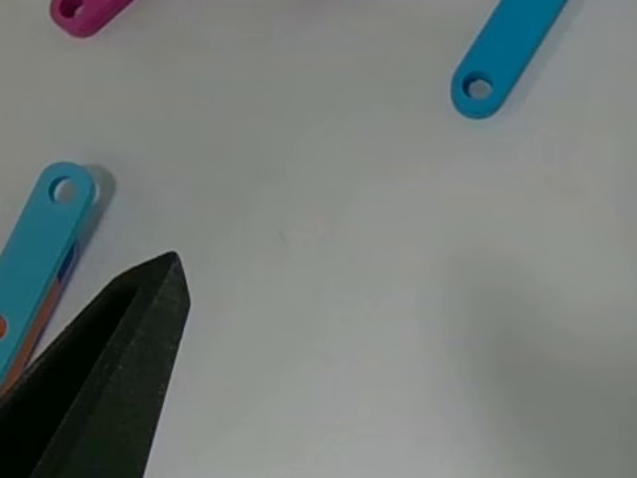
From the lens, the point at (233, 391) is about 27.7 centimetres away.
The distance between the lens and the point at (212, 11) is 31.9 centimetres.
The point at (74, 309) sits 30.0 centimetres from the camera.
Checking the point at (329, 473) against the point at (147, 91), the farther from the camera turns out to be the point at (147, 91).
